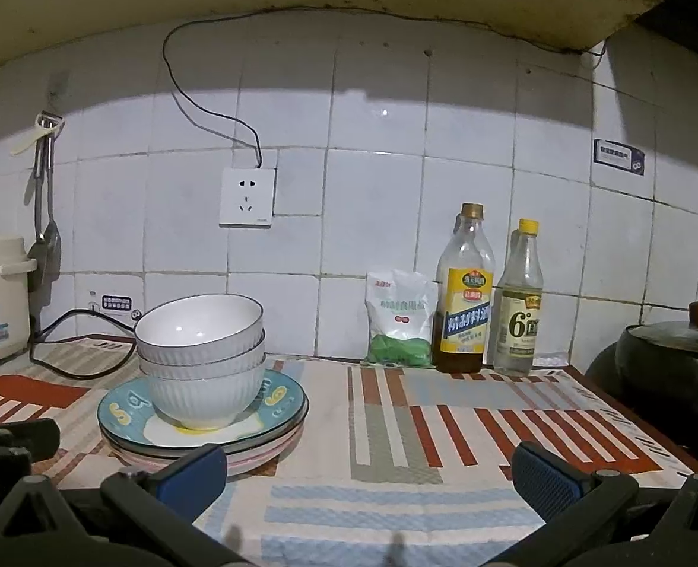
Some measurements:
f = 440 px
Between point [228, 260] and point [328, 379], the object deeper in the scene is point [228, 260].
Straight-line distance, point [330, 91] to point [328, 379]: 0.445 m.
The actual distance between point [203, 202] and point [687, 270] is close to 0.911 m.
Point [687, 270] sits 0.697 m from the camera.
The range from the camera to point [330, 91] is 0.663 m.
The vector from point [232, 275] to point [25, 309] has a length of 0.384 m.
